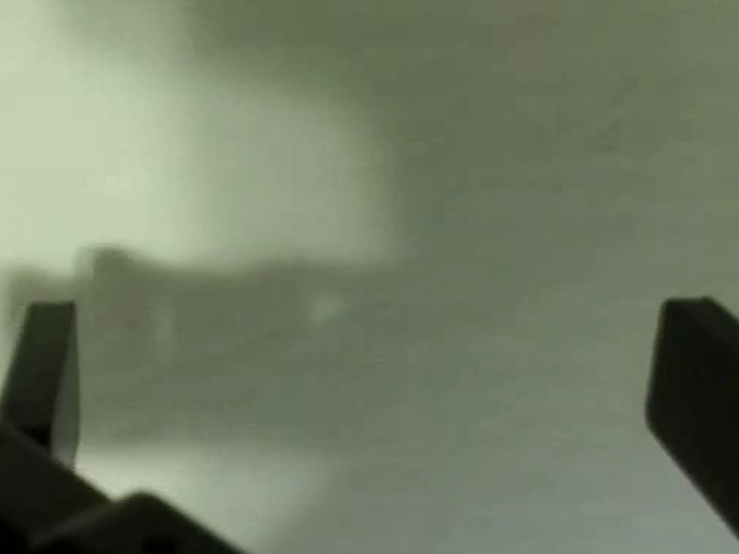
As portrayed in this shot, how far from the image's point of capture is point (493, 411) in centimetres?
22.8

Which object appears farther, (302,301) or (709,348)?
(302,301)

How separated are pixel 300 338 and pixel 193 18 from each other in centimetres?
6.7

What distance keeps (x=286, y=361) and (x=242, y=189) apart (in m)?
0.037

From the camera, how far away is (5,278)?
0.205 meters

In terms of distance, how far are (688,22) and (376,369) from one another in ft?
0.299

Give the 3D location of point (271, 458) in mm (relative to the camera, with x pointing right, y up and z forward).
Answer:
(-20, -37, 222)

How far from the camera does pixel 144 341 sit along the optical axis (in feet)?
0.697

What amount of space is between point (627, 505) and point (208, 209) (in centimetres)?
10.7

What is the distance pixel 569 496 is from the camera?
0.775 feet

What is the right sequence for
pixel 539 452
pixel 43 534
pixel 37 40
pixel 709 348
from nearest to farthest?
1. pixel 43 534
2. pixel 709 348
3. pixel 37 40
4. pixel 539 452

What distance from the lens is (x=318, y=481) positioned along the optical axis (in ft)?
0.737

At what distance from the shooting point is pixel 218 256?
0.209 meters

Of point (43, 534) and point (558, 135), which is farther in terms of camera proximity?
point (558, 135)

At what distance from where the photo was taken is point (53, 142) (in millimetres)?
198

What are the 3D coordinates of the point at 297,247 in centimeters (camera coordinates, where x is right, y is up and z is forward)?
(-1.4, 0.6, 21.1)

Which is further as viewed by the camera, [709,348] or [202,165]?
[202,165]

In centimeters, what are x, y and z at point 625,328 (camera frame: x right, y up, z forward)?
(5.0, -1.0, 23.0)

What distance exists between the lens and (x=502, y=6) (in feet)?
0.680

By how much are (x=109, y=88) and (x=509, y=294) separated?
0.089 meters

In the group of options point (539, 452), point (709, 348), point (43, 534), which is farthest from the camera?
point (539, 452)

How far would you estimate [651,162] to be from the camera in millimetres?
225

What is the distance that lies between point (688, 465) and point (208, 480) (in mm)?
98
